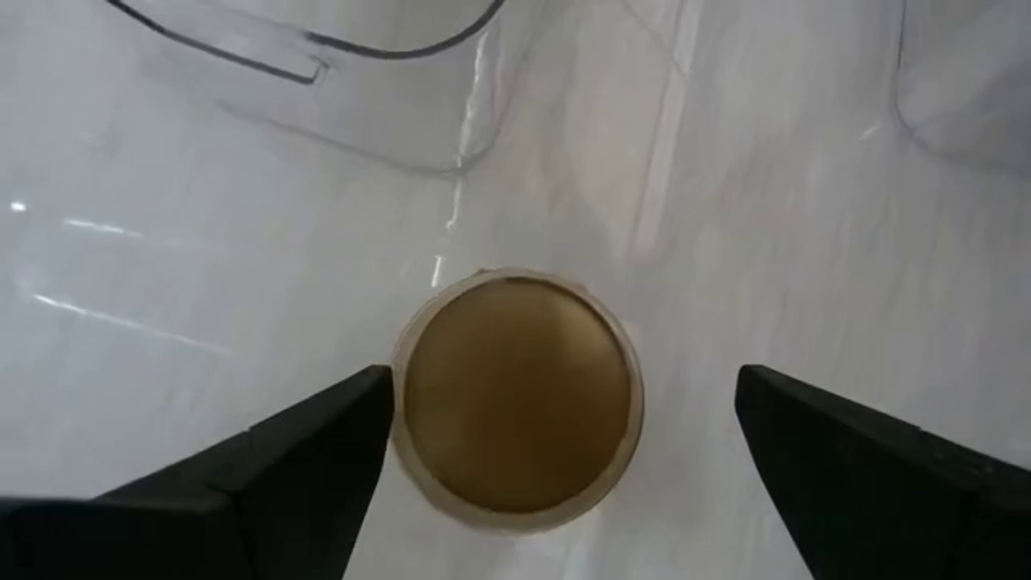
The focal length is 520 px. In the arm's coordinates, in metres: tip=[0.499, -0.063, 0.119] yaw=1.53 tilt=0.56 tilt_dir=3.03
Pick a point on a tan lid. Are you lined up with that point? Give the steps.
Tan lid: at (517, 376)
Spot straight below the gripper: (562, 388)
Gap right in the image ≈ -0.010 m
Gap up in the image ≈ 0.003 m
Image right, in the arm's axes = (cos(yaw), sin(yaw)) = (cos(1.53), sin(1.53)) = (0.041, 0.999)
Image up, in the arm's axes = (-sin(yaw), cos(yaw)) = (-0.999, 0.041)
Move = gap right × image right + gap up × image up = -0.010 × (0.041, 0.999) + 0.003 × (-0.999, 0.041) = (-0.003, -0.010) m
New position = tip + move = (0.499, -0.063) + (-0.003, -0.010) = (0.496, -0.073) m
Distance to move = √((-0.003)² + (-0.010)²) = 0.010 m
Lined up (within 0.02 m)? 0.010 < 0.02, so yes
